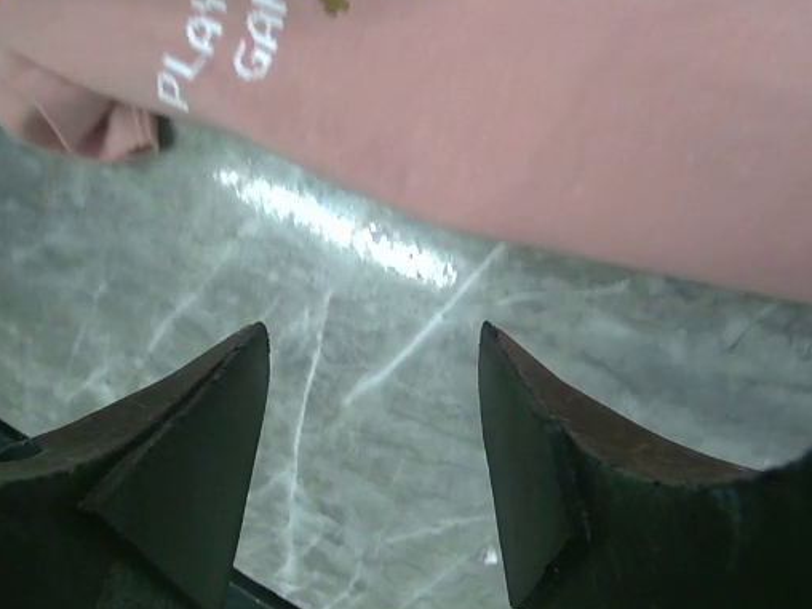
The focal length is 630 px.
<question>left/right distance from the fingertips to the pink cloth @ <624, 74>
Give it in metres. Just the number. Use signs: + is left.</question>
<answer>-0.077</answer>
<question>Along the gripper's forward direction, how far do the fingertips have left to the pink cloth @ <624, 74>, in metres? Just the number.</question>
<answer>0.090</answer>
